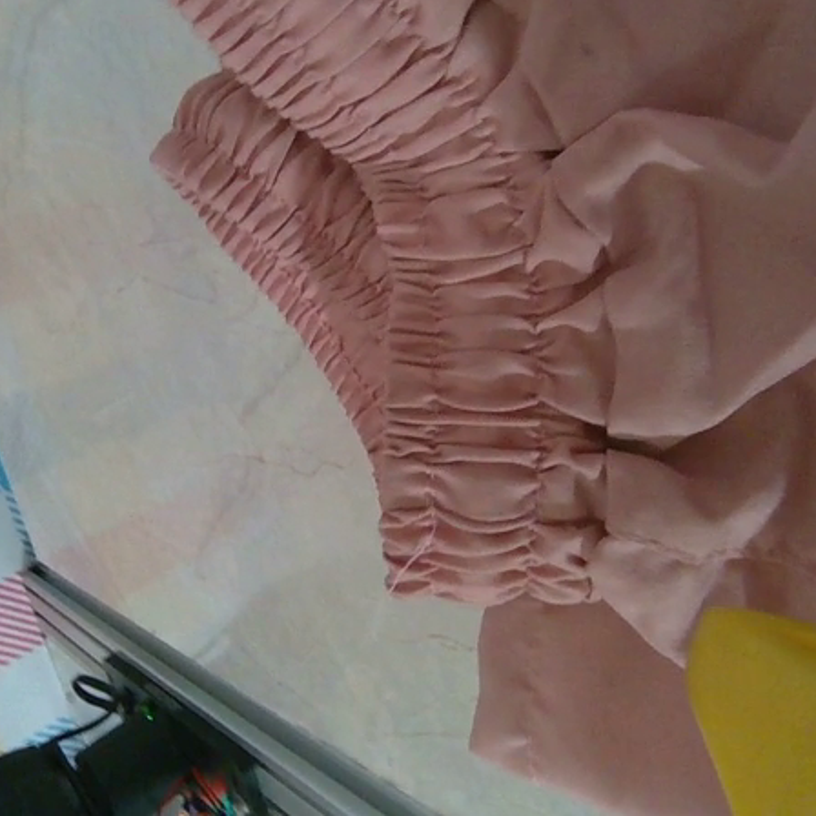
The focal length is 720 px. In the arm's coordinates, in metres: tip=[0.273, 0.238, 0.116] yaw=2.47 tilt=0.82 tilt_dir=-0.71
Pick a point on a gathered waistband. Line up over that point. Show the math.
Gathered waistband: pixel (470, 416)
Spot straight below the gripper: (535, 501)
Offset right in the picture ≈ -0.014 m
Offset up in the picture ≈ 0.012 m
Picture right, in the arm's axes = (cos(yaw), sin(yaw)) = (cos(2.47), sin(2.47)) = (-0.783, 0.622)
Picture up, in the arm's axes = (-sin(yaw), cos(yaw)) = (-0.622, -0.783)
Move = offset right * picture right + offset up * picture up = -0.014 * (-0.783, 0.622) + 0.012 * (-0.622, -0.783) = (0.003, -0.018) m
Goal = tip + move = (0.273, 0.238) + (0.003, -0.018) = (0.276, 0.220) m
Distance to move = sqrt(0.003^2 + (-0.018)^2) = 0.018 m
Lined up before the move (within 0.02 m)? 0.018 < 0.02, so yes
